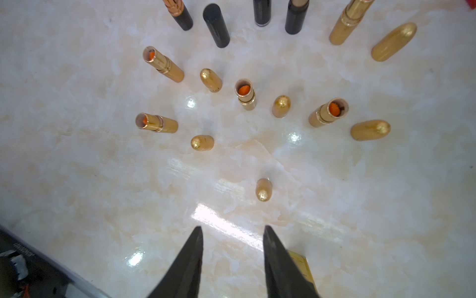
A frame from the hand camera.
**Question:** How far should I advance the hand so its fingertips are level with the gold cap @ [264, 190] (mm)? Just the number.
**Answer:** 69

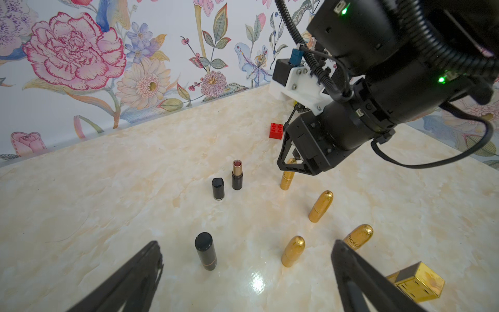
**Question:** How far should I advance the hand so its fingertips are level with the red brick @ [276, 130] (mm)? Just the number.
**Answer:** 354

